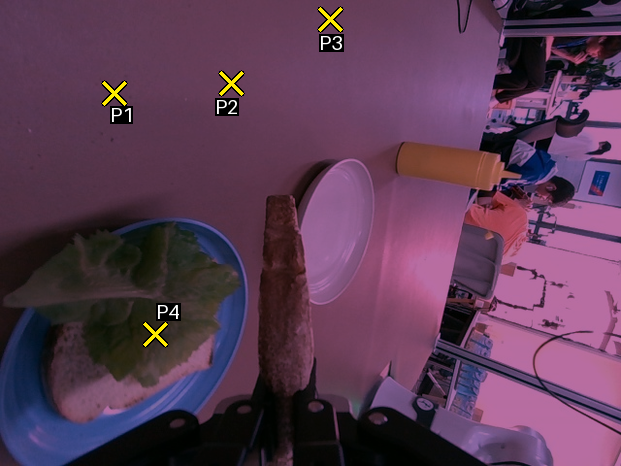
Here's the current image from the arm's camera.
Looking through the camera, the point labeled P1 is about 24.6 cm away.
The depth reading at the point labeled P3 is 42.4 cm.
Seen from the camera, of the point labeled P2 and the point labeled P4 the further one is the point labeled P2.
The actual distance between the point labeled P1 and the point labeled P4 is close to 16.6 cm.
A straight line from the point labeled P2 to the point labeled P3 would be 17.6 cm long.
